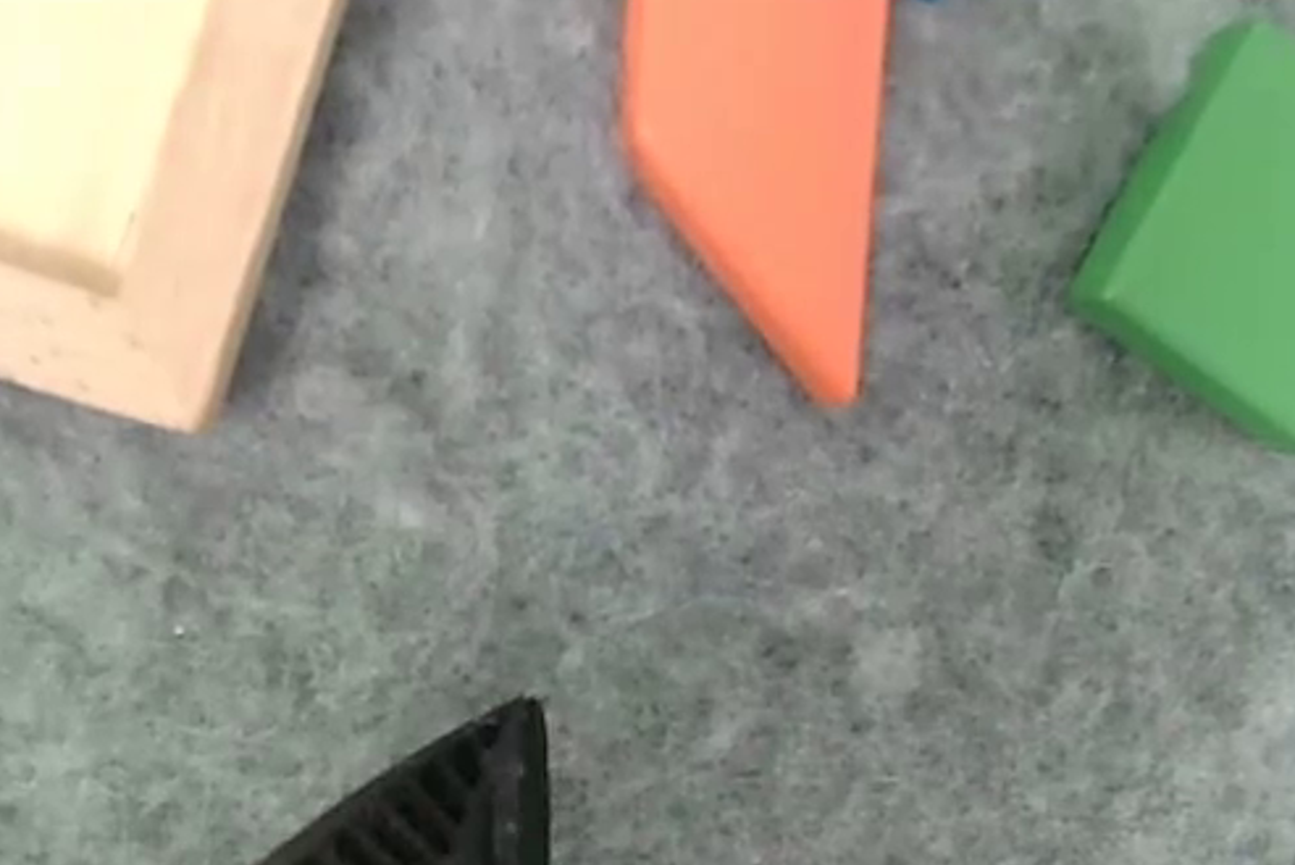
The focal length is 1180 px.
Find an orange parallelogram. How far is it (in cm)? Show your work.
Location: (765, 103)
Endpoints: (625, 139), (879, 163)
Size in pixels = sqrt((879 - 625)^2 + (163 - 139)^2) = 255 px
True size: about 2.6 cm
Distance = focal length * true size / size in pixels = 1180 * 2.6 / 255 = 12.0 cm
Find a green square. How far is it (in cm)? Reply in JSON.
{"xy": [1267, 235], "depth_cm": 13.1}
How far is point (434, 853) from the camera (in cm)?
10.5
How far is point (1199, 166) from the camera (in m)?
0.13
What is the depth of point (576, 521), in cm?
12.7
